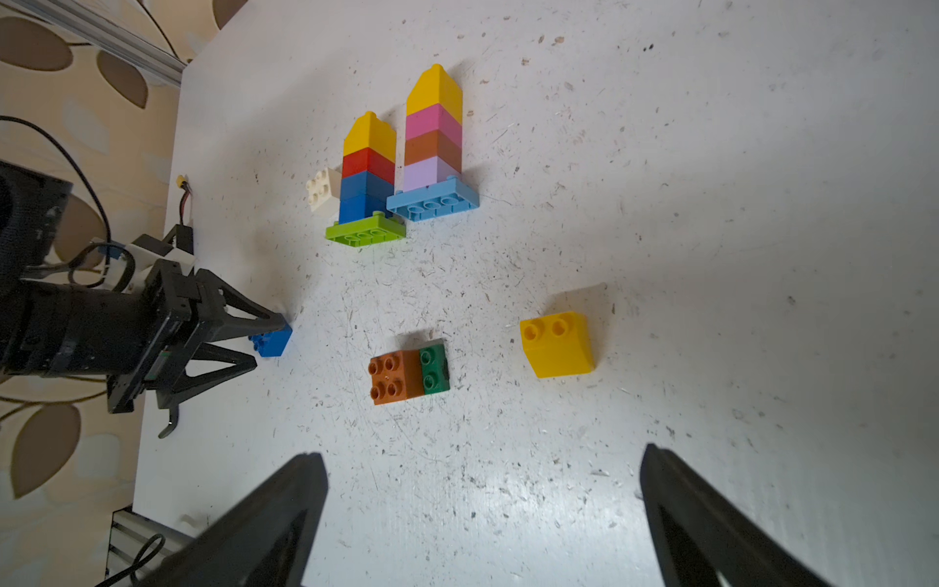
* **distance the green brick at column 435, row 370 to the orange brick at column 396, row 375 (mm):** 28
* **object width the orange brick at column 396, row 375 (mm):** 36
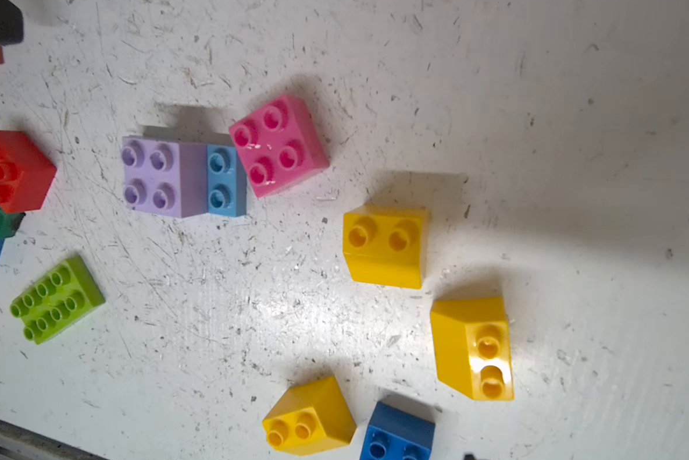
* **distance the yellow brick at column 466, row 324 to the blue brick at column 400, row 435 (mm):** 68
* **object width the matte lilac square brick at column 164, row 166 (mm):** 36
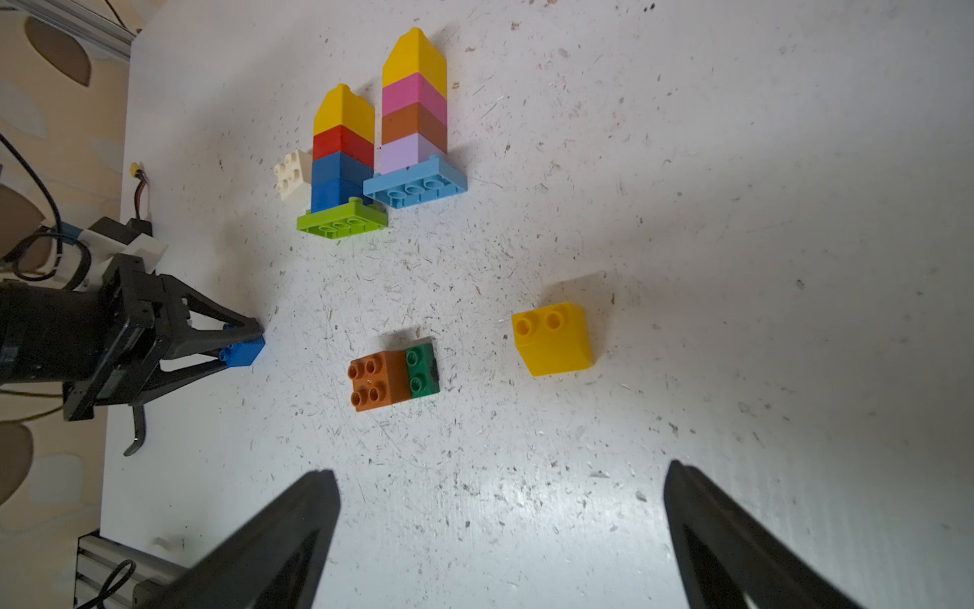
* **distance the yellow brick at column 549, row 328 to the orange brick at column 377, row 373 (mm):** 116
